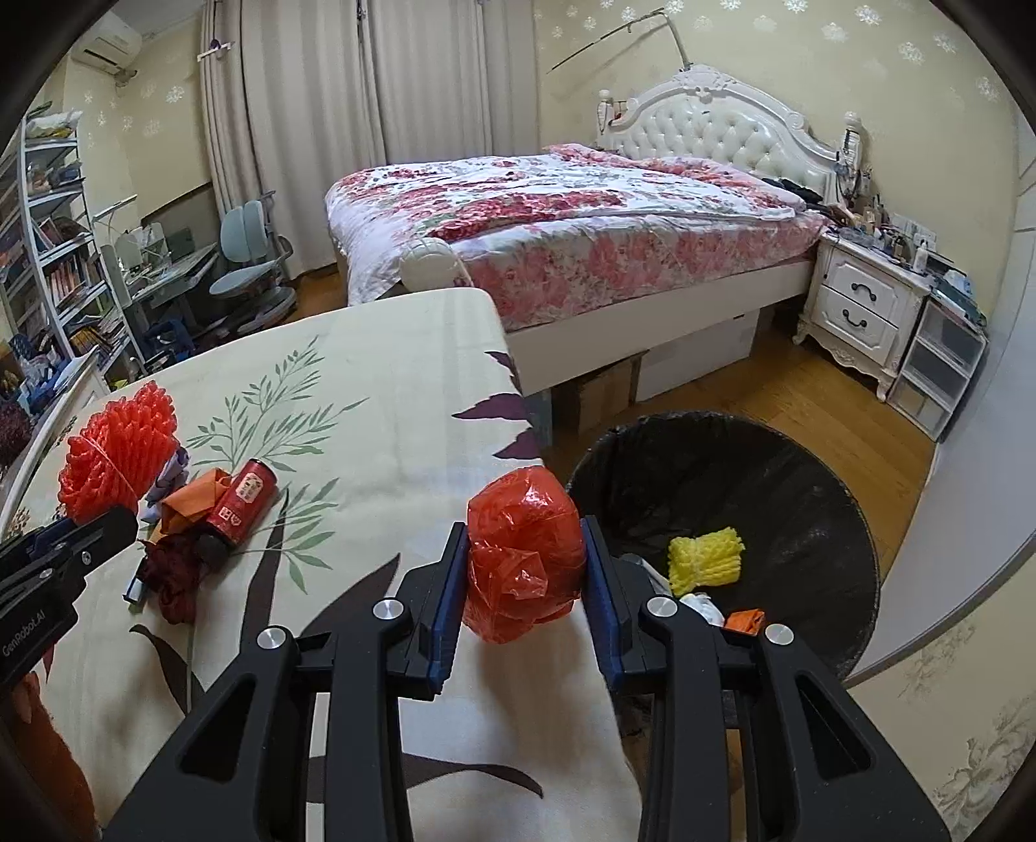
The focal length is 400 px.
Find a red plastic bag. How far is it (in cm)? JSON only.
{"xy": [526, 559], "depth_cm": 9.3}
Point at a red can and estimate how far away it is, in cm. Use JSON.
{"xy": [253, 486], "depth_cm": 19.2}
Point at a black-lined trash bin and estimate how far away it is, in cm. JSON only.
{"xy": [660, 478], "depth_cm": 37.2}
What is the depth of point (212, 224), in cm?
182.5
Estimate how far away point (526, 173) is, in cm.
119.7
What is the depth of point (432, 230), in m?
0.630
